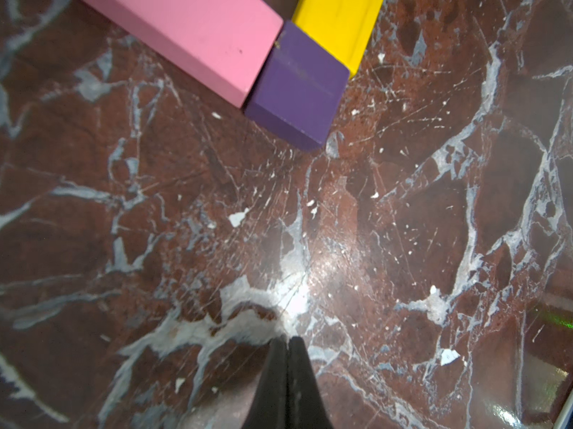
- Measure the straight-line distance from the yellow bar near (337, 25) to the pink bar near (198, 41). Give it in mm.
- 52 millimeters
- Measure the straight-line distance from the spot at pixel (210, 253) to the purple cube near (299, 82). Give it in mm.
- 67 millimeters
- Measure the straight-line distance from the spot at pixel (431, 196) to the table near (430, 222). Give it in mm.
- 14 millimeters
